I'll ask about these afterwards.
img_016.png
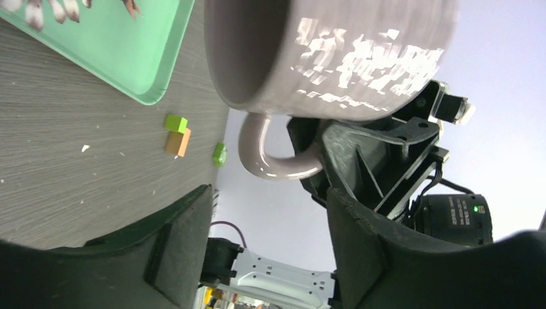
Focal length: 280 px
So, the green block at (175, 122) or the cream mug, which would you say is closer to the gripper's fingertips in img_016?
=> the cream mug
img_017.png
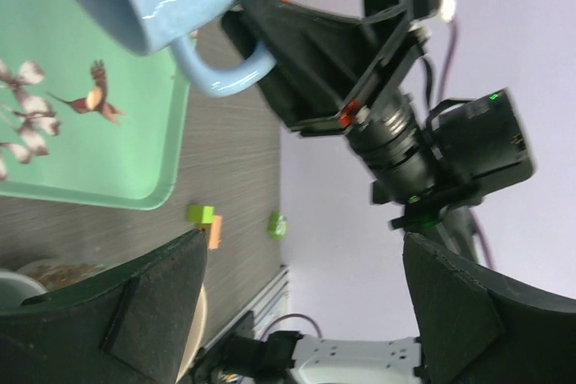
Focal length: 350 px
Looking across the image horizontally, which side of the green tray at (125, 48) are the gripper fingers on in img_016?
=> right
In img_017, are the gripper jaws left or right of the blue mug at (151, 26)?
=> right
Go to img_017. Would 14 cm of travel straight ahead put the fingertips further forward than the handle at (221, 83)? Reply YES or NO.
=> YES
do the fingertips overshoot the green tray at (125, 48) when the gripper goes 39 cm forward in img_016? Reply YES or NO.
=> YES
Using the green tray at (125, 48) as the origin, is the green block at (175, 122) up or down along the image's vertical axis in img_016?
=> down
